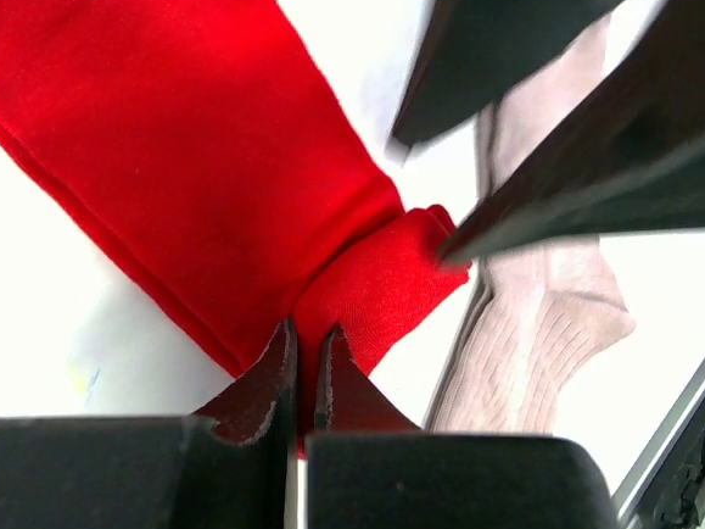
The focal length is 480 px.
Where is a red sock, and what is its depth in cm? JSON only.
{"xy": [171, 109], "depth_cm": 13.3}
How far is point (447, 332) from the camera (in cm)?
20.6
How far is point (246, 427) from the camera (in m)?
0.072
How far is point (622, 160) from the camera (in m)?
0.074
